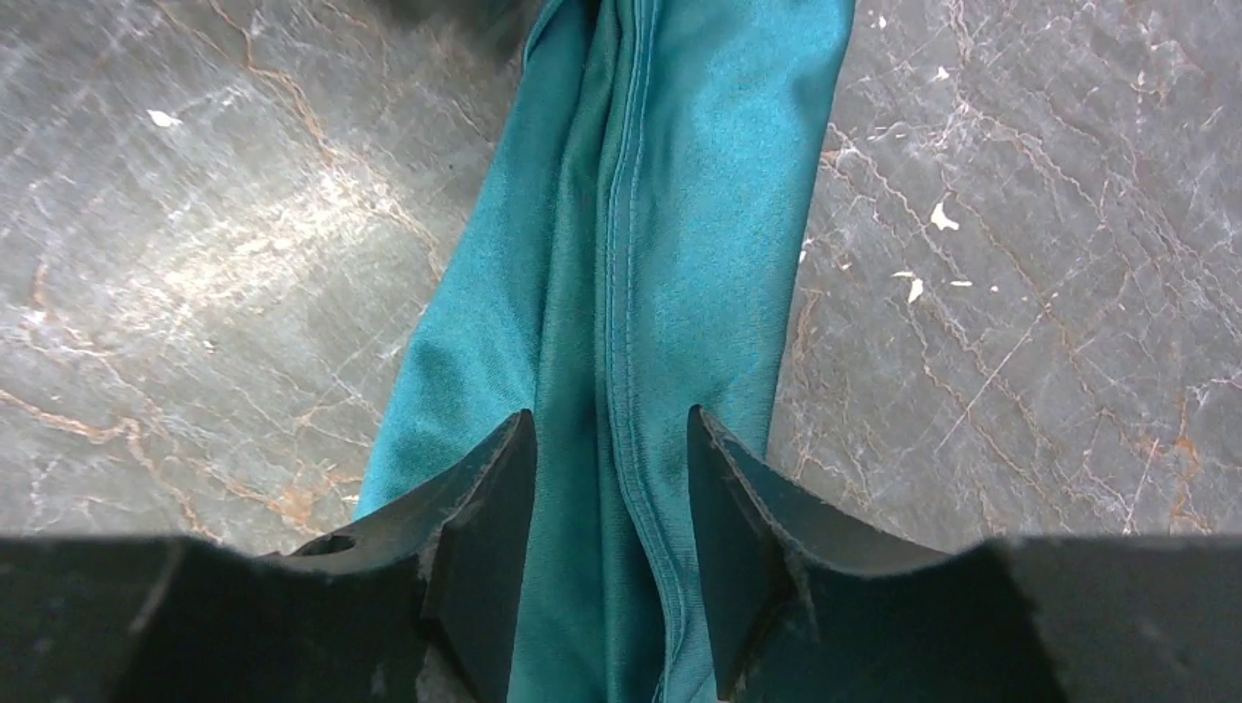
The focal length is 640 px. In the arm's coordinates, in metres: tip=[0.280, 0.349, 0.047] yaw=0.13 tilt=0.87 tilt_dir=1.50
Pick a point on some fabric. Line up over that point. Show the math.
Fabric: pixel (605, 315)
Spot straight below the gripper: (588, 409)
Error right in the picture ~ 0.004 m
Error up in the picture ~ 0.027 m
Picture right, in the arm's axes = (cos(yaw), sin(yaw)) = (cos(0.13), sin(0.13)) = (0.992, 0.130)
Picture up, in the arm's axes = (-sin(yaw), cos(yaw)) = (-0.130, 0.992)
Move = error right * picture right + error up * picture up = 0.004 * (0.992, 0.130) + 0.027 * (-0.130, 0.992) = (0.000, 0.027) m
Goal = tip + move = (0.280, 0.349) + (0.000, 0.027) = (0.280, 0.376) m
Length of the move = sqrt(0.000**2 + 0.027**2) = 0.027 m
Already lined up (within 0.02 m)? 0.027 >= 0.02, so no
